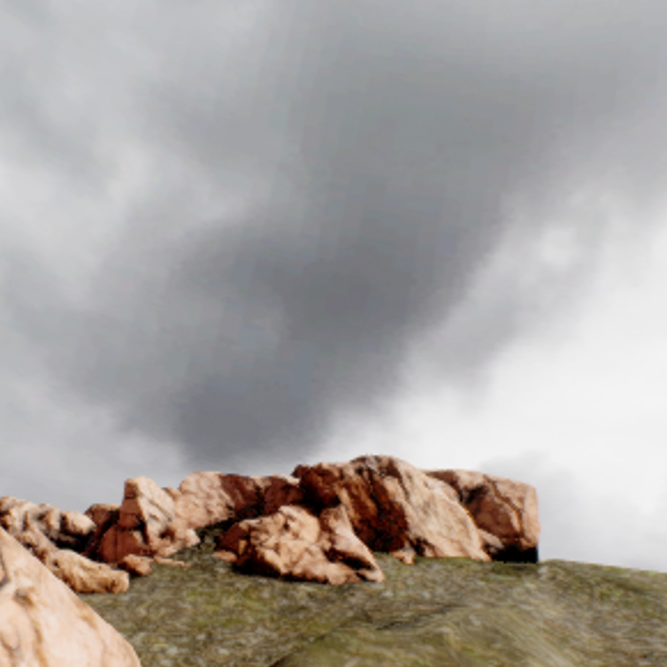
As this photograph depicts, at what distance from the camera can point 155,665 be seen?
1452 inches

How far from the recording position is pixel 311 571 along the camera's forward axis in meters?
58.0

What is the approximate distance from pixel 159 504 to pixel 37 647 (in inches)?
2188

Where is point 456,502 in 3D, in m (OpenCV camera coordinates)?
(12.59, 18.14, 75.75)

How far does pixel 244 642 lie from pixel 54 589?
88.6 feet

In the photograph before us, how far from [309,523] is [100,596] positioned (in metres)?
22.3

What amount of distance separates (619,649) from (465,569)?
20809 mm

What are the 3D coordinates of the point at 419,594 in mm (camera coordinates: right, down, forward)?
(6575, 20280, 54299)

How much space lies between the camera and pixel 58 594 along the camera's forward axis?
721 inches

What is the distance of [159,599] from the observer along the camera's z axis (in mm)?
49234

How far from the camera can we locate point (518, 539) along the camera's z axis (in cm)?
7449

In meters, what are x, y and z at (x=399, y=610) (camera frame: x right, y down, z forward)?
(4.41, 18.89, 47.41)

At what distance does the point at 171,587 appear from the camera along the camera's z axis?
172ft

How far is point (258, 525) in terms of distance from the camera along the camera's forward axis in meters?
64.5

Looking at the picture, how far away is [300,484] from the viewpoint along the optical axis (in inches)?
2834

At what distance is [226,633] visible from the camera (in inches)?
1714
